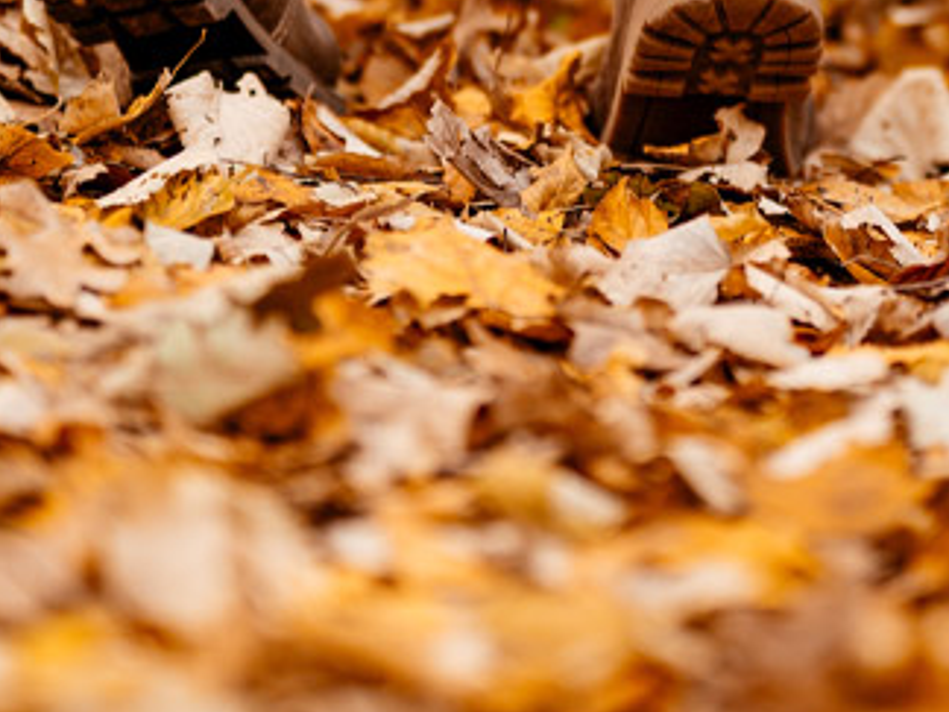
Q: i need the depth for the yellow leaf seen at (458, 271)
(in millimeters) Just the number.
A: 1085
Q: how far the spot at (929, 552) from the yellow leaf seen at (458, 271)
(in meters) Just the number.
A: 0.261
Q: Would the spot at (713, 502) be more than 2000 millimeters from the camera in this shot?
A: No.
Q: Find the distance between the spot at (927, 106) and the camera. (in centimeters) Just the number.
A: 138.5
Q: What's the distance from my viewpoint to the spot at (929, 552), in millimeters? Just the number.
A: 911
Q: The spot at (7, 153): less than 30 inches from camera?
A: No.
